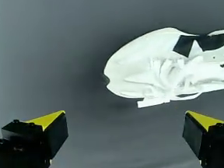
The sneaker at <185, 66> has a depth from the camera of twenty centimetres.
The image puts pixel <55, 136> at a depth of ten centimetres.
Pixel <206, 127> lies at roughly eight centimetres from the camera.
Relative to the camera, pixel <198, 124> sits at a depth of nine centimetres.
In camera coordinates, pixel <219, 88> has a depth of twenty-one centimetres.
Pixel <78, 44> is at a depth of twenty-nine centimetres.
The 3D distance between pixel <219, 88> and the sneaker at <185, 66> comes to seven centimetres.
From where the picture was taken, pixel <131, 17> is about twenty-seven centimetres away.
